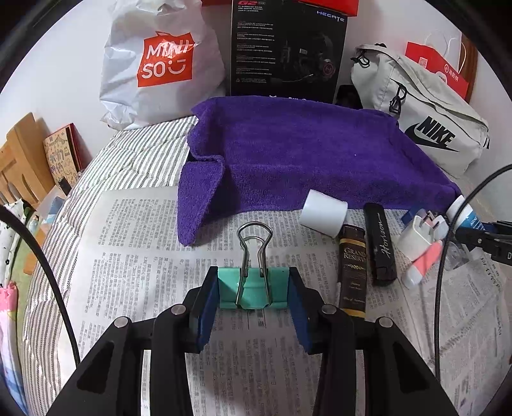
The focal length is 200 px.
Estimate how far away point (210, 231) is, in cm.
14.8
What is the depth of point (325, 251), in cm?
14.0
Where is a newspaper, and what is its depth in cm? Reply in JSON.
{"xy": [134, 269], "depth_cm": 12.2}
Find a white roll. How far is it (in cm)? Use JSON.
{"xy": [324, 214], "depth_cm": 13.3}
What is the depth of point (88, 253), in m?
0.12
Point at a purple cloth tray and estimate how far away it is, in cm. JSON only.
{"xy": [260, 152], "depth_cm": 21.2}
